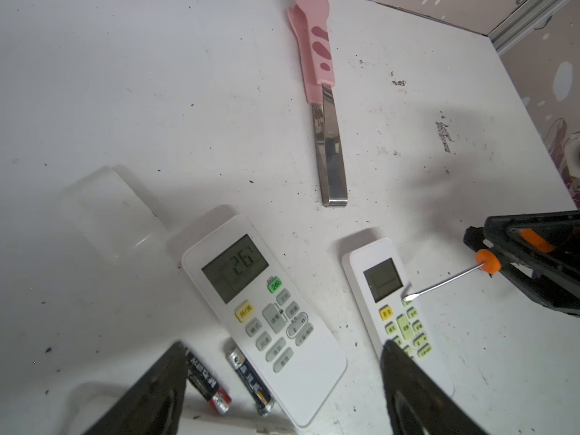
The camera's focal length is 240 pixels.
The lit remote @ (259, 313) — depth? Depth: 16.4 cm.
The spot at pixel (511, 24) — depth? Depth: 51.9 cm.
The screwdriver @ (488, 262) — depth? Depth: 21.0 cm.
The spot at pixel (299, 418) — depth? Depth: 15.7 cm.
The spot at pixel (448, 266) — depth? Depth: 27.0 cm.
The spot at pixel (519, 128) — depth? Depth: 44.3 cm.
